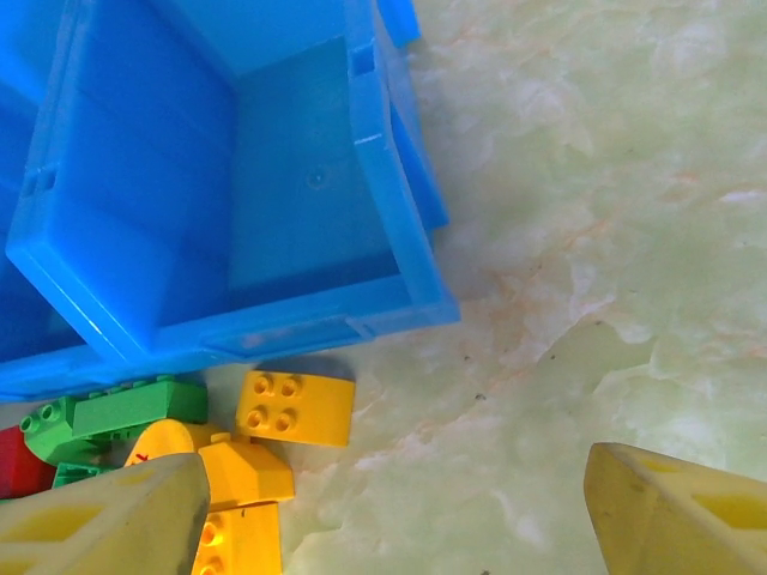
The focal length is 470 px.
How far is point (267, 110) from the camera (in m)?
0.323
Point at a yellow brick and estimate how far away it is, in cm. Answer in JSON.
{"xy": [296, 407], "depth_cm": 22.2}
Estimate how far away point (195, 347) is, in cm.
21.2
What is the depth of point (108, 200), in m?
0.207
